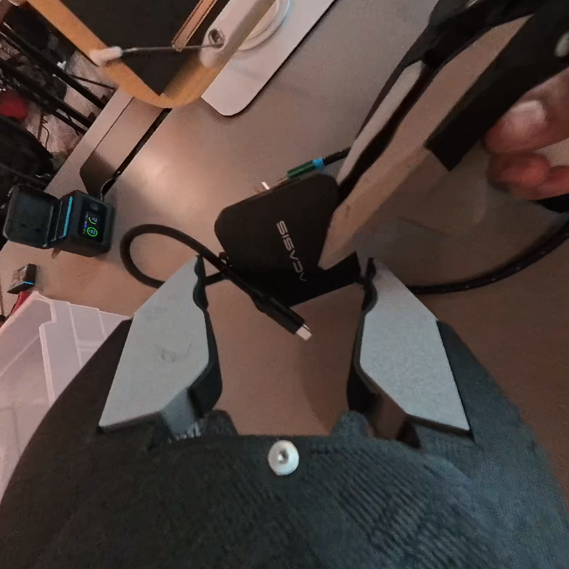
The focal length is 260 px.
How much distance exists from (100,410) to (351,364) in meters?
0.065

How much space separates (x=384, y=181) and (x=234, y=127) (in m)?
0.271

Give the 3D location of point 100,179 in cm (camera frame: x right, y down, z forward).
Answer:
(-29.6, -16.9, 41.1)

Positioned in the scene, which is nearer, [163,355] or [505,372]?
[163,355]

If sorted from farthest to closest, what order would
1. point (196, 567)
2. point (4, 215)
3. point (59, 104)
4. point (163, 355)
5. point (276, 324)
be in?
point (59, 104) > point (4, 215) > point (276, 324) > point (163, 355) > point (196, 567)

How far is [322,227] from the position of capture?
123 mm

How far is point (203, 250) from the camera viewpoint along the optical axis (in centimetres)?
13.5

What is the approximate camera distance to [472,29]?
0.327 ft

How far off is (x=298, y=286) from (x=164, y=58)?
215mm

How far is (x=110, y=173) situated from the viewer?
403 millimetres

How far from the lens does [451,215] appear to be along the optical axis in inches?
4.53

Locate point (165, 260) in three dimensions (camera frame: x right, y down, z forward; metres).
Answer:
(-0.142, -0.029, 0.308)

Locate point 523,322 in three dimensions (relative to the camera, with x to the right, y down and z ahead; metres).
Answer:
(0.147, 0.023, 0.157)

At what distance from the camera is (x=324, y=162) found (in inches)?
8.94

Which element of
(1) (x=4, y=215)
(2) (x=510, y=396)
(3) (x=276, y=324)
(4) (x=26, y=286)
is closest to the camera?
(2) (x=510, y=396)

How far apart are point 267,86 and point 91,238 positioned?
0.958 ft

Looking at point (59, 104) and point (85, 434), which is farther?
point (59, 104)

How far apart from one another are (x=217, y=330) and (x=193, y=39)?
0.804ft

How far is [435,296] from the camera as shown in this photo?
0.180 metres

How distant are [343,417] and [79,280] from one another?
0.451 metres

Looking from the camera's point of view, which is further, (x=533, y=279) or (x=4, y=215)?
(x=4, y=215)

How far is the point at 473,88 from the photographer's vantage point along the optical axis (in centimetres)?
7.8

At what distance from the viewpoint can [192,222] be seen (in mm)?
301
